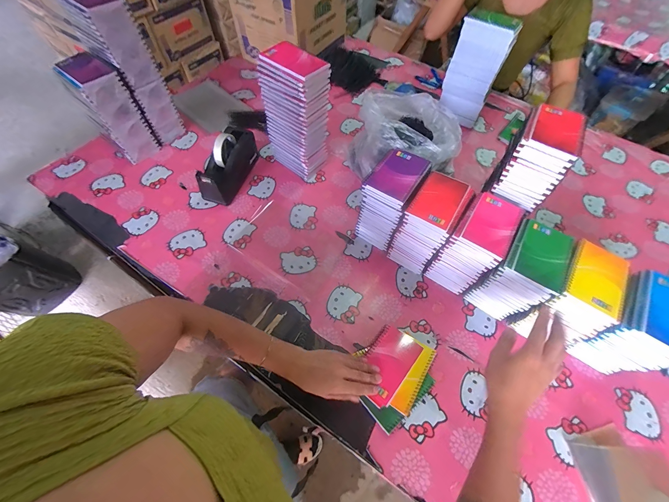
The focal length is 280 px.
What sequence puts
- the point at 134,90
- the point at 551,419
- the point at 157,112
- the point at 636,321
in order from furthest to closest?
the point at 157,112 > the point at 134,90 > the point at 551,419 > the point at 636,321

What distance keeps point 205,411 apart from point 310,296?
0.387 metres

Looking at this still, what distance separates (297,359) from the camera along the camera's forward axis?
0.494 meters

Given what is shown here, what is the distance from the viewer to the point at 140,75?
734mm

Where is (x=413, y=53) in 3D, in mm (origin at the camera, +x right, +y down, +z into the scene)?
(616, -1539, 2211)

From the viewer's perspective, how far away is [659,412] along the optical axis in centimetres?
55.5

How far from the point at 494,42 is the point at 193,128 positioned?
3.121 ft

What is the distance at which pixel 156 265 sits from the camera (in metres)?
0.664

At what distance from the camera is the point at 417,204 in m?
0.542

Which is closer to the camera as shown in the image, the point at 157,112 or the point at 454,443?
the point at 454,443

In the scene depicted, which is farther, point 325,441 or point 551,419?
point 325,441

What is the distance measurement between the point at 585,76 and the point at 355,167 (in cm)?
212.9

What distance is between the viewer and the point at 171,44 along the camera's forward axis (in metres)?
2.072

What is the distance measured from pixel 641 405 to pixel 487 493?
18.79 inches

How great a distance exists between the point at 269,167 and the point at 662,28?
2.096 meters

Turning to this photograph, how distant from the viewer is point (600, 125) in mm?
1786

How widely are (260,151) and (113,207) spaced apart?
425 mm

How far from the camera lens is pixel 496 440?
1.188 ft

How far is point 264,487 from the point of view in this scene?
0.863 feet

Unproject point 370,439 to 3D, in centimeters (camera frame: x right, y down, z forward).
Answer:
(6.5, 34.0, 51.2)

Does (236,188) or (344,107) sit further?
(344,107)

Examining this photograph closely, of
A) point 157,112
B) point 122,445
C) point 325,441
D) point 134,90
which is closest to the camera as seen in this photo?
point 122,445

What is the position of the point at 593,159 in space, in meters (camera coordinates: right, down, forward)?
(0.849, -0.300, 0.930)
